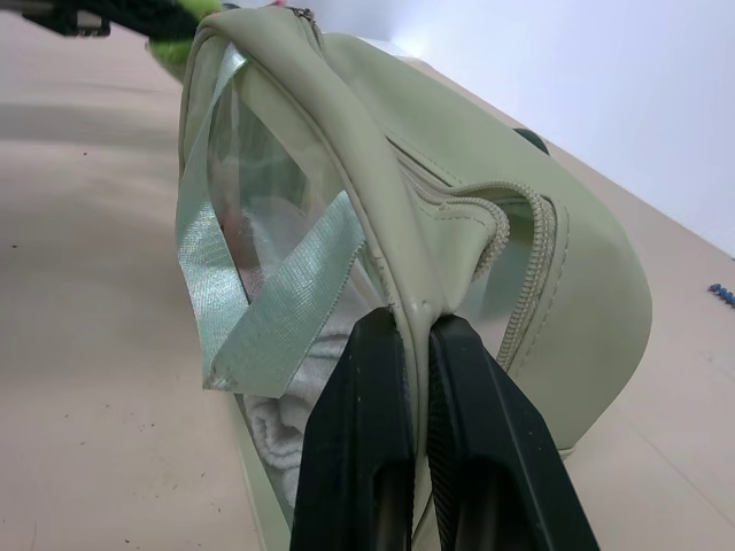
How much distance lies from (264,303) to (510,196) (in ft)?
0.212

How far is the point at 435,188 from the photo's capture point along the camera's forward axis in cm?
12.1

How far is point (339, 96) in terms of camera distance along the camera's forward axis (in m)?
0.118

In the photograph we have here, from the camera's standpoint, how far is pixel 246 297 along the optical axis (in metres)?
0.178

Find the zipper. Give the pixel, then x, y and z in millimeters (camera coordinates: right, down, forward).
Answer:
[538,256], at (39, -4, 99)

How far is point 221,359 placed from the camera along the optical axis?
0.118m

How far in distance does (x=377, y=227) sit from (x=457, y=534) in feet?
0.180

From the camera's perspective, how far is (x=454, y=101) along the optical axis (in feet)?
0.535

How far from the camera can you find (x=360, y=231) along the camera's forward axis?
0.311ft

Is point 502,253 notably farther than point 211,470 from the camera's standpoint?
No

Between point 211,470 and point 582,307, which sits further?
point 211,470

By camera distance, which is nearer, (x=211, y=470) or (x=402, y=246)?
(x=402, y=246)

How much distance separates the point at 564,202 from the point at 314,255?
2.41 inches

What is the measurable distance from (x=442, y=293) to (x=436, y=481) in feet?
0.107

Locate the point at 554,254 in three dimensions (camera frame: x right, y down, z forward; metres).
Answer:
(0.043, -0.005, 0.100)

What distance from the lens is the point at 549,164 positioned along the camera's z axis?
0.128 metres

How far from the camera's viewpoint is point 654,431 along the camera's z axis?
0.883ft

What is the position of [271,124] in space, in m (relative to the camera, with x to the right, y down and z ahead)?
(-0.029, -0.049, 0.147)
